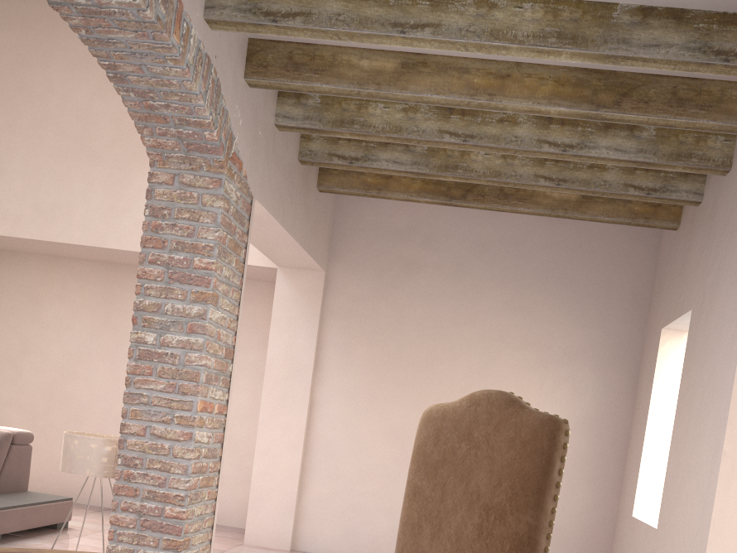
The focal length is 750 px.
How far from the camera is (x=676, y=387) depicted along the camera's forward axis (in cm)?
508

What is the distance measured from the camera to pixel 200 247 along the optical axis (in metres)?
3.92

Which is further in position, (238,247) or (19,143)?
(19,143)

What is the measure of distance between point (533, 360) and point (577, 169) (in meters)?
1.58

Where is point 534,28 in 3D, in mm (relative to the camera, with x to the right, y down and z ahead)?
(680, -971, 3391)

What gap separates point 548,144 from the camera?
173 inches

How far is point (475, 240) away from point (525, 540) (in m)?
4.48

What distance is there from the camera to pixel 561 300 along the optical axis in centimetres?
590

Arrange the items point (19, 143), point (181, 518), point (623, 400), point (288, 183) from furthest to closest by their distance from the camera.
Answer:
point (19, 143) → point (623, 400) → point (288, 183) → point (181, 518)

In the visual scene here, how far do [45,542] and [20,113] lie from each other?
367 centimetres

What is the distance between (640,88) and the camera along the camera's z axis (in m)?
3.83

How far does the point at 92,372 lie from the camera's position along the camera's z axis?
23.3 ft

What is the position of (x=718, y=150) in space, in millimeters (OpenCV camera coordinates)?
(1873, -659, 4243)

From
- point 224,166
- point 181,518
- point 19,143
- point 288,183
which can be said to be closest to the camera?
point 181,518

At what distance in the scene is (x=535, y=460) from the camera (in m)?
1.79

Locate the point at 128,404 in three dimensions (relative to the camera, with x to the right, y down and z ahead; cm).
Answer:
(-121, 64, 382)

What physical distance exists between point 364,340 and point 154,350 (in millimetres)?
2454

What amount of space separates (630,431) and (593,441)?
0.29 metres

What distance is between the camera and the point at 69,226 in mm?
6649

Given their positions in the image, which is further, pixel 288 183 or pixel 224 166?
pixel 288 183

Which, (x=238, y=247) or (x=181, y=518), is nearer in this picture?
(x=181, y=518)

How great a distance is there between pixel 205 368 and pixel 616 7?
2.41 meters

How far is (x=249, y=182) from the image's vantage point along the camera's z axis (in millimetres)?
4312
